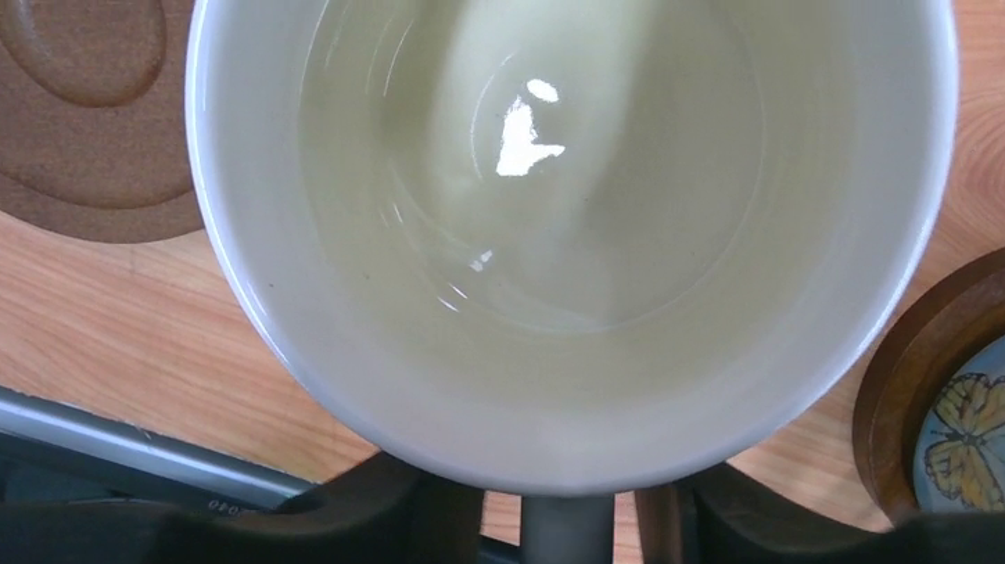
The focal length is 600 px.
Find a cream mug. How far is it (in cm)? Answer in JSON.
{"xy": [569, 207], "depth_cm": 12.8}
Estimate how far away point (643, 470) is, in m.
0.081
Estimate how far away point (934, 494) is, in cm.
16.5
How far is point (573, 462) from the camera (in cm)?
8.1
